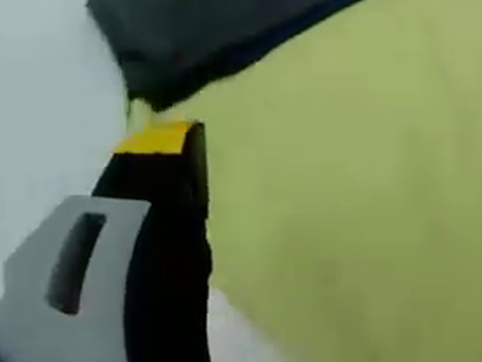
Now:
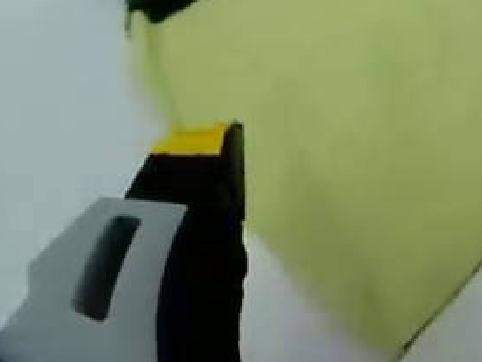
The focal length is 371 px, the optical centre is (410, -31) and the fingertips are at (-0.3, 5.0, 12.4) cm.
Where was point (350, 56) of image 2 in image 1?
[373, 168]
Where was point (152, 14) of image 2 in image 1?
[155, 103]
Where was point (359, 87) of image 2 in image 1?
[382, 203]
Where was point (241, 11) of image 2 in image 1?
[252, 103]
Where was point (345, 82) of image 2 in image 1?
[368, 197]
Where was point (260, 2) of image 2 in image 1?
[272, 99]
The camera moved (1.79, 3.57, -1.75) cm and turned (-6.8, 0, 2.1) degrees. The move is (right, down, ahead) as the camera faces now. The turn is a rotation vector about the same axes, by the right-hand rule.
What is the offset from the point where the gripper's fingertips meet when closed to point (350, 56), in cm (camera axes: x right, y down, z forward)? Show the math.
Same point in image 1: (373, 168)
Lens distortion: too large to triangulate
Depth by eye ≈ 20.6 cm
Right of the camera ≈ -3.4 cm
Down from the camera ≈ 5.0 cm
From the fingertips = (right, down, depth) - fingertips = (-3.4, 5.0, 20.6) - (-0.3, 5.0, 12.4) = (-3.1, 0.0, 8.2) cm
Between the fingers? no
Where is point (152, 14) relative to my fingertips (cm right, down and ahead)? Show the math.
Same point in image 1: (155, 103)
Lens distortion: too large to triangulate
Depth by eye ≈ 20.1 cm
Right of the camera ≈ -17.2 cm
Down from the camera ≈ 3.0 cm
From the fingertips = (right, down, depth) - fingertips = (-17.2, 3.0, 20.1) - (-0.3, 5.0, 12.4) = (-16.9, -2.0, 7.7) cm
Between the fingers? no
